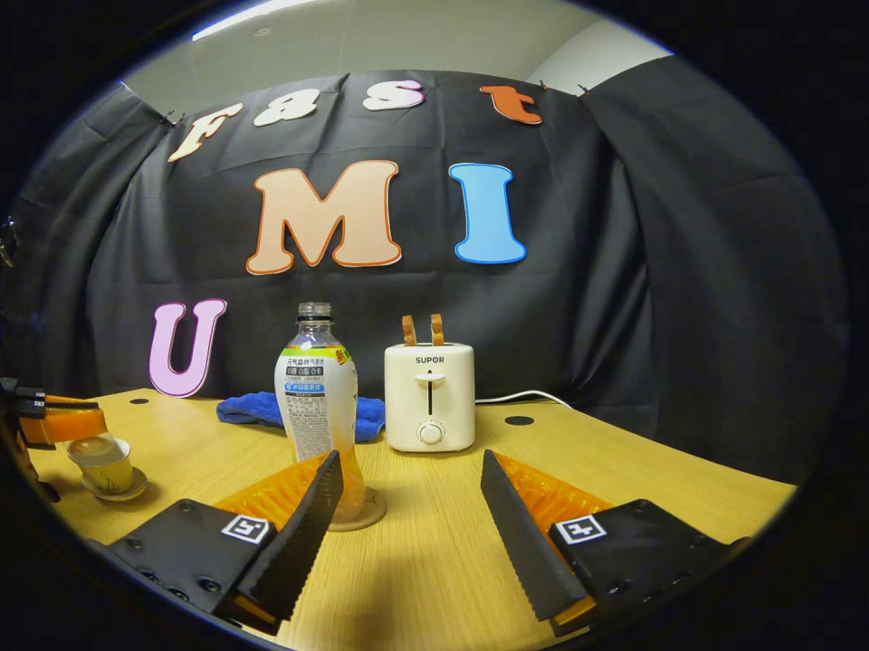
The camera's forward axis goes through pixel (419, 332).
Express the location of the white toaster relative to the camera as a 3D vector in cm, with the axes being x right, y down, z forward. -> [1.3, 5.5, 39.3]
